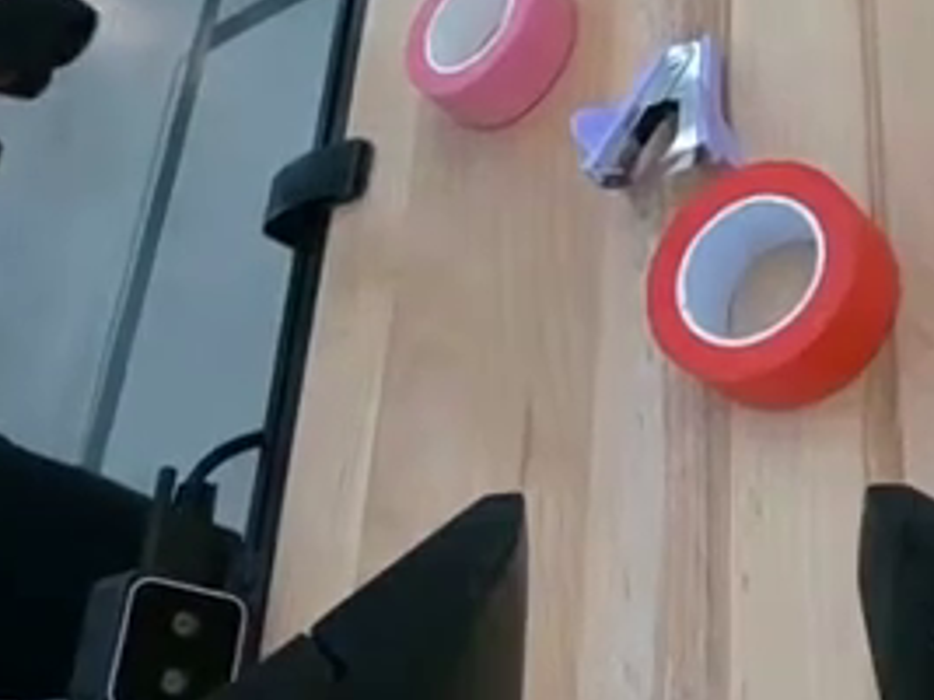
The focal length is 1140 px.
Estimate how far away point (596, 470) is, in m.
0.325
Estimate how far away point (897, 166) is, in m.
0.300
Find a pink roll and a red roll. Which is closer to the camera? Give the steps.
Pink roll: at (494, 22), depth: about 39.8 cm
Red roll: at (767, 208), depth: about 29.2 cm
Compare the depths: 29.2 < 39.8
Closer: red roll
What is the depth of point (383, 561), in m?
0.365
